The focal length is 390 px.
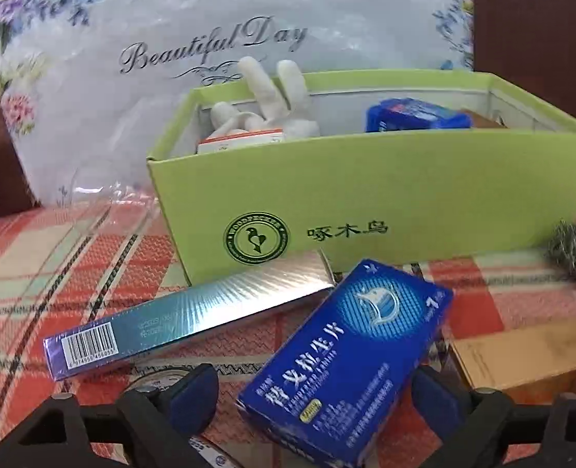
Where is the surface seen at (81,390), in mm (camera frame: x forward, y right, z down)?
(174, -114, 80)

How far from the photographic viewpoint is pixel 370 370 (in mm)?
140

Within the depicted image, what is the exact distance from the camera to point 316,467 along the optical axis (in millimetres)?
131

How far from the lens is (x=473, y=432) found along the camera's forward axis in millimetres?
69

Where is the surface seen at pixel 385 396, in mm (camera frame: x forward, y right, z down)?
(131, 36, 60)

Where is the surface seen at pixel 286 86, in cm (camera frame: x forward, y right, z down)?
(29.5, -0.3, -12.0)

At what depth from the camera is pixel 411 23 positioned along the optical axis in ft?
0.965

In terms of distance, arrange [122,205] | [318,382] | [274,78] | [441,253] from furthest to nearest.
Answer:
[122,205] → [274,78] → [441,253] → [318,382]

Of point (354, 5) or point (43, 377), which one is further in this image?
point (354, 5)

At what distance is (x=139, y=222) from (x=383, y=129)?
20.5 cm

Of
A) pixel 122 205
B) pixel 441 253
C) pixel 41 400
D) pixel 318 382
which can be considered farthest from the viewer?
pixel 122 205

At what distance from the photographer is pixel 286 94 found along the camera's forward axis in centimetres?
30.2

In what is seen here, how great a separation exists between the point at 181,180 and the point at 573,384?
0.699ft

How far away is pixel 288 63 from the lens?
28.7cm

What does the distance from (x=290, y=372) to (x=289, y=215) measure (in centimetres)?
8.8

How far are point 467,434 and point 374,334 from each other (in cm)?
8.5

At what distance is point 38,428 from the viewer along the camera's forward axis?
0.070 meters

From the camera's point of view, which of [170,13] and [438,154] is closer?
[438,154]

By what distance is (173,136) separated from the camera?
0.222 meters

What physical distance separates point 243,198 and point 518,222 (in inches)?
6.75

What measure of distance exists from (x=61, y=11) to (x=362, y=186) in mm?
331

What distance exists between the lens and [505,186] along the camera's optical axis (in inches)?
7.81
